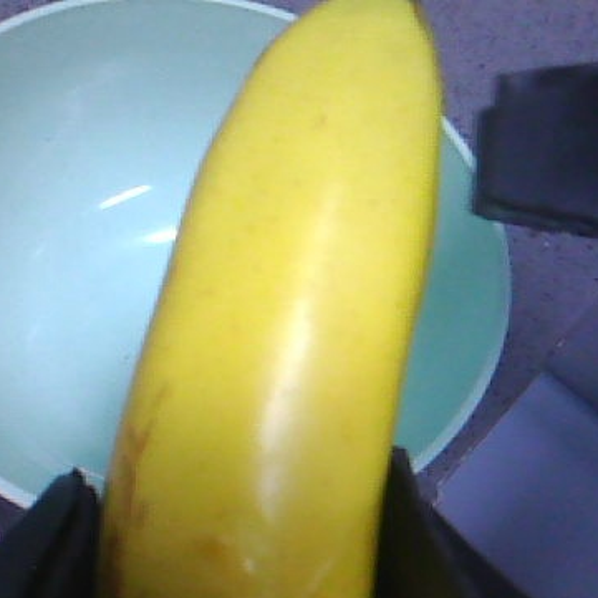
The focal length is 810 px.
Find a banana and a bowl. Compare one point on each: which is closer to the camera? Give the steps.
Banana: pixel (254, 439), depth ≈ 10.0 cm
Bowl: pixel (22, 186), depth ≈ 30.7 cm
Depths: 10.0 < 30.7
Answer: banana
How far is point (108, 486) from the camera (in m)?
0.112
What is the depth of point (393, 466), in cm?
12.0
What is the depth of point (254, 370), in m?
0.102
